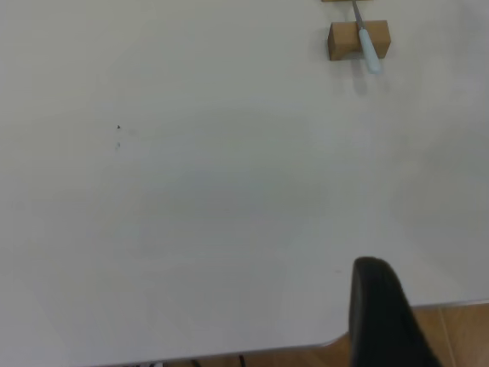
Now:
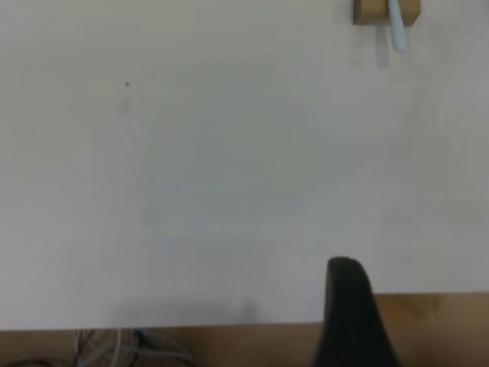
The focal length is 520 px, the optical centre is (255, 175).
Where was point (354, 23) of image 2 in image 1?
[330, 59]
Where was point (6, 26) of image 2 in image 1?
[4, 90]
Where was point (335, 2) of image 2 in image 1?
[310, 44]
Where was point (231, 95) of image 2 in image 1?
[220, 130]
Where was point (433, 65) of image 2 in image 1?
[409, 88]
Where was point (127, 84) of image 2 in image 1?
[120, 130]
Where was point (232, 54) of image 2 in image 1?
[219, 95]
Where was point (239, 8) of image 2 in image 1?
[222, 55]
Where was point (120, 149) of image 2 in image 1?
[115, 188]
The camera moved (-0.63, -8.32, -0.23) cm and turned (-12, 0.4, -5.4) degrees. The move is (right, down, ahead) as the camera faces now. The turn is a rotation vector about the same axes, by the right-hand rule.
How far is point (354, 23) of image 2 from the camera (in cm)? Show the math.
Same point in image 1: (330, 59)
Lens distortion: small
Without the rotation = (330, 59) rotated by (12, -0.4, 5.4) degrees = (348, -54)
Shift in y = -54 - 23 = -77 px
Pixels from centre = -54 - 175 = -229 px
Depth = (focal length * move down - pixels from centre * move ahead) / shift = (520 * (-8.32) - (-229) * (-0.23)) / (-77) = (-4326.4 - 52.67) / (-77) = -4379.07 / (-77) = 56.9 cm
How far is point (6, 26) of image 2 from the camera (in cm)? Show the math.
Same point in image 1: (4, 90)
Lens distortion: small
Without the rotation = (4, 90) rotated by (12, -0.4, 5.4) degrees = (-2, -54)
Shift in y = -54 - 26 = -80 px
Pixels from centre = -54 - 175 = -229 px
Depth = (focal length * move down - pixels from centre * move ahead) / shift = (520 * (-8.32) - (-229) * (-0.23)) / (-80) = (-4326.4 - 52.67) / (-80) = -4379.07 / (-80) = 54.7 cm
